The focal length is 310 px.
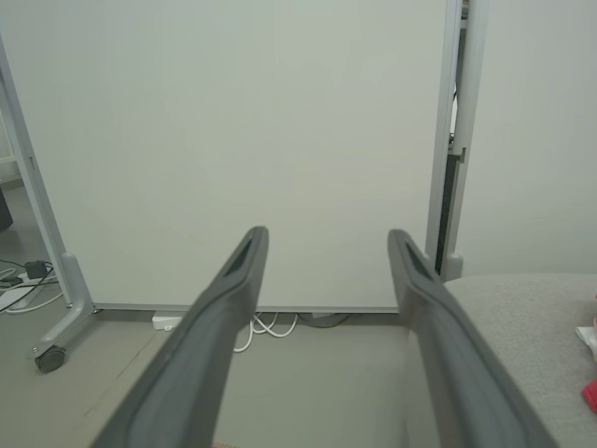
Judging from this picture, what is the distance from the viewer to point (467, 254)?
0.714 meters

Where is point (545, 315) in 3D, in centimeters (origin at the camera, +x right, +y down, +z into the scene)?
(29.4, 11.0, 32.8)

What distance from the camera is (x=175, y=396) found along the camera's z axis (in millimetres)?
59

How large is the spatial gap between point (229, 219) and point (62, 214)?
45.3 cm

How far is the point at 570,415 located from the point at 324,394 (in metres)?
0.531

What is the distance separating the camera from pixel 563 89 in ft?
1.770

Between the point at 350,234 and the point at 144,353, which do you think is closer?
the point at 350,234

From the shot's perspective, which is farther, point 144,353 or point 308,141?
point 144,353

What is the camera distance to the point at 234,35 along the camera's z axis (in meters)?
0.616

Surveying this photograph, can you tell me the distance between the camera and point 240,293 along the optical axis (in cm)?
8.4

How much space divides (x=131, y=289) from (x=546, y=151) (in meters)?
1.104

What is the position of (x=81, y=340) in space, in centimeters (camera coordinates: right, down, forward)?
(-61.4, 33.1, 90.8)

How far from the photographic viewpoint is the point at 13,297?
3.684 feet

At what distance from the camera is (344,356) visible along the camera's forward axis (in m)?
0.765

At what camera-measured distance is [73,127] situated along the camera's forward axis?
744 mm

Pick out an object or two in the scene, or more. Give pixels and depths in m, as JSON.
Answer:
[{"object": "seat", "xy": [513, 311], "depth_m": 0.348}]

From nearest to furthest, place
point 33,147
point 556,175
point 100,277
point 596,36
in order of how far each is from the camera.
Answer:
point 596,36, point 556,175, point 33,147, point 100,277

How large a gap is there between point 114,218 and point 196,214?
0.224 meters
